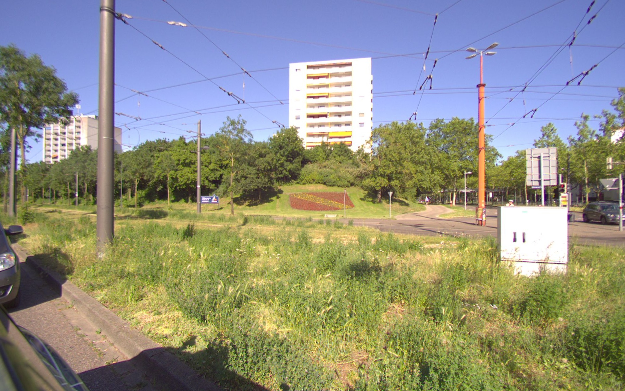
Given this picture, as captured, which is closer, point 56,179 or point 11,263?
point 11,263

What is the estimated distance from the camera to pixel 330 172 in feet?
177

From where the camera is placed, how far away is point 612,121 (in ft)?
118

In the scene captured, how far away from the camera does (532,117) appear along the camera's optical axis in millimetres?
14686

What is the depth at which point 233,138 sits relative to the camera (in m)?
24.5

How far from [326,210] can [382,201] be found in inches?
455

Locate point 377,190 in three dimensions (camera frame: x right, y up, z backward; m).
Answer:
(9.50, 0.49, -44.04)

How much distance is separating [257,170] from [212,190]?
49.7 ft

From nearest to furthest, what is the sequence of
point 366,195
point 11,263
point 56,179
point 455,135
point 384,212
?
point 11,263
point 384,212
point 366,195
point 56,179
point 455,135

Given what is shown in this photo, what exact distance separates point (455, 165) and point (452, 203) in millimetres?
11239

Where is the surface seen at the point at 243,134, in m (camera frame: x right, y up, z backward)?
(-4.78, 4.35, -24.24)

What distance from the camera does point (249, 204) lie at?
48273 mm

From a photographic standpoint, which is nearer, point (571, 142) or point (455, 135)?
point (571, 142)

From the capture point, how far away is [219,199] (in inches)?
2123

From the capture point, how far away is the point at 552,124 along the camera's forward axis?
54.0m

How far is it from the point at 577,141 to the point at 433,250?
159 ft

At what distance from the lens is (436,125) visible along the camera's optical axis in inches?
2869

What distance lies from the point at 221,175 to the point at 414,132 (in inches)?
1737

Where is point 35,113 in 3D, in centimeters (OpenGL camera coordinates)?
(-1249, 359, -1493)

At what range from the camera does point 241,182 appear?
43.0 metres

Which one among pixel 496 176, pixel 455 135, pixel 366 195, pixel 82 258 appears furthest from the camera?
pixel 496 176

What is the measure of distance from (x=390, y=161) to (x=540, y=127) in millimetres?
29351

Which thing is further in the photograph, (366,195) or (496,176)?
(496,176)
